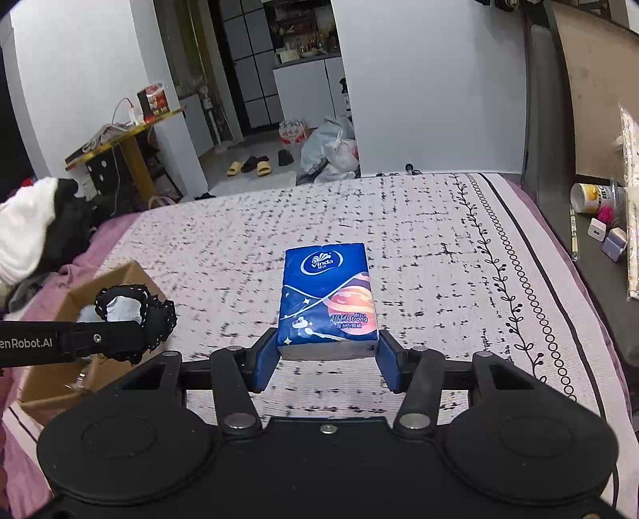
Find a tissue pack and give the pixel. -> (328, 296)
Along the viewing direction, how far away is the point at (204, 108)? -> 105.0 inches
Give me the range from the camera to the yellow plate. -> I can't answer that: there isn't a yellow plate in the photo.
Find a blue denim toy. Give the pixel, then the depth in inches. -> There isn't a blue denim toy in this view.
